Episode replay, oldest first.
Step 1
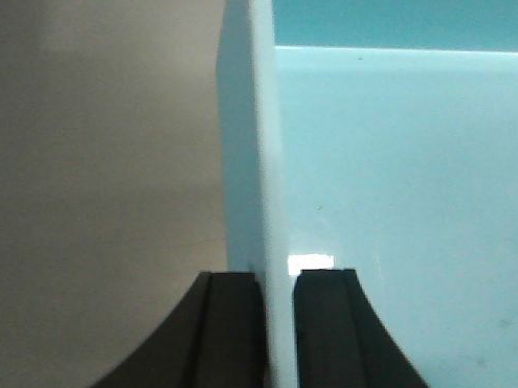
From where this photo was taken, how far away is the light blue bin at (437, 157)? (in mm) About 209 mm
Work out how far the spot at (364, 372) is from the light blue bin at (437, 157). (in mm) About 151 mm
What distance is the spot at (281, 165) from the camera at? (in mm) About 104 mm
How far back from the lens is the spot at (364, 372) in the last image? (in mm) About 76 mm
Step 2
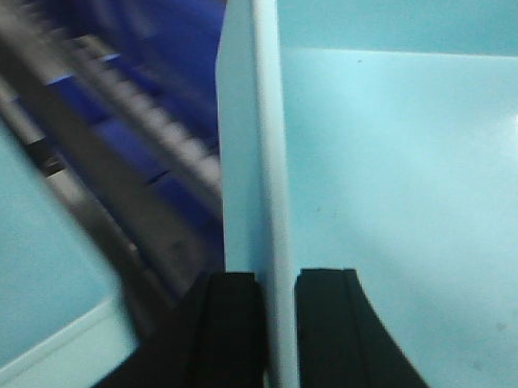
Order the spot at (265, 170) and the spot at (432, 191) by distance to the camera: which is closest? The spot at (265, 170)
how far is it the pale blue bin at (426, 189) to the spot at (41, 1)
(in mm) About 647 mm
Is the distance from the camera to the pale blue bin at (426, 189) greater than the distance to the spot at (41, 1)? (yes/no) No
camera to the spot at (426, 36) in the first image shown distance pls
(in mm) About 216 mm
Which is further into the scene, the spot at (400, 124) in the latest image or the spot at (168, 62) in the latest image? The spot at (168, 62) in the latest image
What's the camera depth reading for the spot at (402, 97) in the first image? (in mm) About 216 mm
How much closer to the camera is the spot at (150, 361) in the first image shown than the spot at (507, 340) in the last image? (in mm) 106 mm
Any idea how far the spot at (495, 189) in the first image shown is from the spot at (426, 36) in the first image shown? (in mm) About 71 mm
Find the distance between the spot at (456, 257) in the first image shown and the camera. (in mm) About 205 mm
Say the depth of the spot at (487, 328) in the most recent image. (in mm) About 187 mm
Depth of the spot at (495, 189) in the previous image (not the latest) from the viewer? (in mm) About 210 mm
